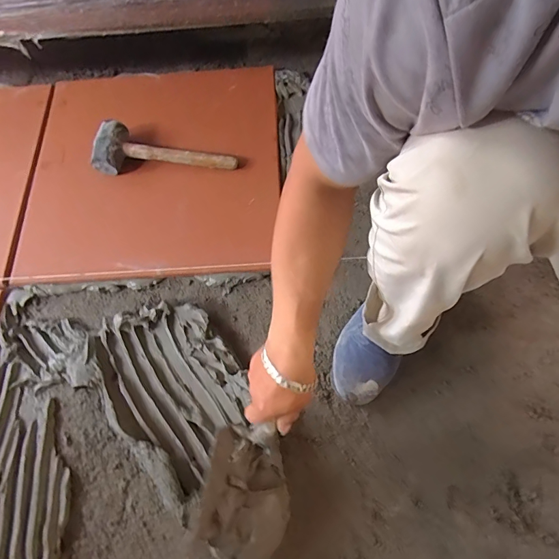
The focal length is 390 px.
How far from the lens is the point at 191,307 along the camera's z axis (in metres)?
0.659

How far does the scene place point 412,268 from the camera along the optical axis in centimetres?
30.4

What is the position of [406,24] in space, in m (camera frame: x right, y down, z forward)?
(0.064, -0.129, 0.197)

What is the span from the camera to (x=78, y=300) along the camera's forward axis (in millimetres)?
701

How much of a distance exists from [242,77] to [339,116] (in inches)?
26.55

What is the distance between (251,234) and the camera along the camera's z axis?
0.756 meters

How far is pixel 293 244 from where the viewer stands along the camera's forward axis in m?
0.423

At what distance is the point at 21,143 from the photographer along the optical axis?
967 mm

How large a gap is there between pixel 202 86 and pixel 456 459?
86.2 cm

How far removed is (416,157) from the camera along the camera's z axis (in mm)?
256

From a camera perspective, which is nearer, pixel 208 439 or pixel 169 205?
pixel 208 439

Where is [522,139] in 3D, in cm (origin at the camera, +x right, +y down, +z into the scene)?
(13.8, -8.0, 22.1)

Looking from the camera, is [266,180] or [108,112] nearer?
[266,180]

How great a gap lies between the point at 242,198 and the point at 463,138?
1.825 ft

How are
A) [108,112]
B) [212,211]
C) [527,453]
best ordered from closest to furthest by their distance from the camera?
[527,453] → [212,211] → [108,112]

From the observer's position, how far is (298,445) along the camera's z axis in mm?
597

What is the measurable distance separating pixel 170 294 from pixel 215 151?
1.035 ft

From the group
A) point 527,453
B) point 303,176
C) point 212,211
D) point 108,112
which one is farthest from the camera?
point 108,112

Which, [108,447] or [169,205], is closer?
[108,447]

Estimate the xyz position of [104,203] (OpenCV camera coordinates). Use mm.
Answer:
(-346, -151, 770)

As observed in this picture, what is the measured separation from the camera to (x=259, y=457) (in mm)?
560

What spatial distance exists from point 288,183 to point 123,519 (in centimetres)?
53.4

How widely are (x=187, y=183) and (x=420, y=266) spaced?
574 millimetres
